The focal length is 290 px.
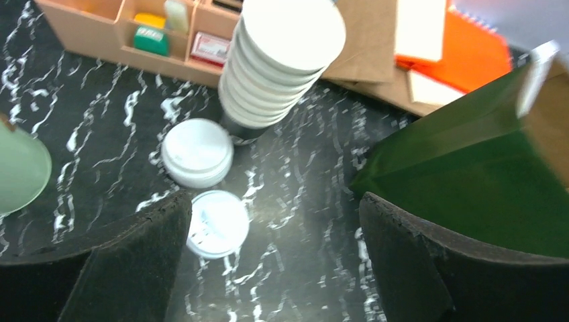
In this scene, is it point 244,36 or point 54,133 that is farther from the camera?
point 54,133

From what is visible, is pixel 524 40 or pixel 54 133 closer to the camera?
pixel 54 133

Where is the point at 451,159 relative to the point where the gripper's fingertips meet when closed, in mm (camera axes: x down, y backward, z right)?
(-22, -144, 178)

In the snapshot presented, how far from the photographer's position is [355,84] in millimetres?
485

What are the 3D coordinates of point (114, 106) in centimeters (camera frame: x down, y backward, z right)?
(-7.8, -39.4, -22.6)

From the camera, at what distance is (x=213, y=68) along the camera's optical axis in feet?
1.368

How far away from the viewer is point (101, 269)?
76mm

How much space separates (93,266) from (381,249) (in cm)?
10.2

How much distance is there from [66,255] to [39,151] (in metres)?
0.355

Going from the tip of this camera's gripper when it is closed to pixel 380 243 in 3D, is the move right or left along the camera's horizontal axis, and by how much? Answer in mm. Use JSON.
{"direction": "right", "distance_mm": 45}

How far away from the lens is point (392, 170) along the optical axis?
37.6cm

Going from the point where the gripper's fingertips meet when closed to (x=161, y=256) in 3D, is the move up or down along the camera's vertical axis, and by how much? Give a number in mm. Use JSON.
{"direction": "down", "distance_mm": 19}

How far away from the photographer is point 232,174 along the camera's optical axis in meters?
0.420

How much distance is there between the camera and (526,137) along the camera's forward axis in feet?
0.747

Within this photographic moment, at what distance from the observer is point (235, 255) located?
1.283 ft

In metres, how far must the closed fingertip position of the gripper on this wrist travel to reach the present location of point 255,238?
0.271

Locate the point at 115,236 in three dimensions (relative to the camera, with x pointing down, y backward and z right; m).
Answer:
(0.022, -0.087, -0.049)

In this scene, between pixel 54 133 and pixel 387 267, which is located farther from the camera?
pixel 54 133

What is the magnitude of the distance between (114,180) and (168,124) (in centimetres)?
10.3

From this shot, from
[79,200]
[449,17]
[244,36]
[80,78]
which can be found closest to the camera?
[244,36]

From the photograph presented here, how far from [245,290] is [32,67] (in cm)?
40.6

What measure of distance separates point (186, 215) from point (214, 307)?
272 millimetres

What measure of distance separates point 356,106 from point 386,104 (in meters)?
0.066

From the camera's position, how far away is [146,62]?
401mm

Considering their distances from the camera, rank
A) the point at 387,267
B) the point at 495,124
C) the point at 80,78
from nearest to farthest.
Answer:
the point at 387,267 < the point at 495,124 < the point at 80,78

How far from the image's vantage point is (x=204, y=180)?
1.242 feet

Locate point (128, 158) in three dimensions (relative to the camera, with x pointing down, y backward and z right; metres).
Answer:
(-0.007, -0.382, -0.200)
